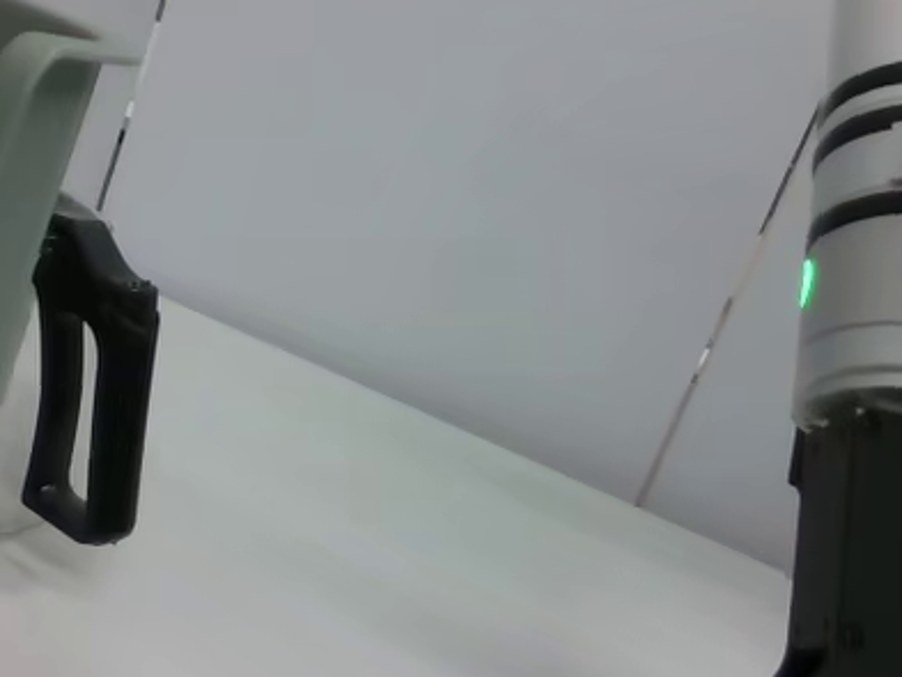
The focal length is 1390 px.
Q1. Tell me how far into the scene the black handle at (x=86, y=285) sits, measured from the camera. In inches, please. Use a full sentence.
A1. Along the camera's viewing axis, the black handle at (x=86, y=285) is 18.2 inches out.

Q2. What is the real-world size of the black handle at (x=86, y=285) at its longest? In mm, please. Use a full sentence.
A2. The estimated length of the black handle at (x=86, y=285) is 110 millimeters.

